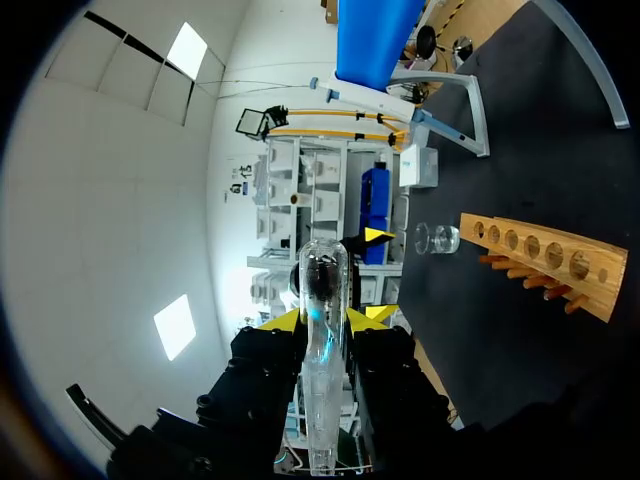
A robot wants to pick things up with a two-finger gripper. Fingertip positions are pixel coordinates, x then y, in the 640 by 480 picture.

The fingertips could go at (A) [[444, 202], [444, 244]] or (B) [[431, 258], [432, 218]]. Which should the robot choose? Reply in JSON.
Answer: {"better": "B", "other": "misses"}

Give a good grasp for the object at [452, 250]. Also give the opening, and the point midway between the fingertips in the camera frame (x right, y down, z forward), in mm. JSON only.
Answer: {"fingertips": [[431, 258], [432, 218]], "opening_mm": 84, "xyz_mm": [225, 9, 400]}

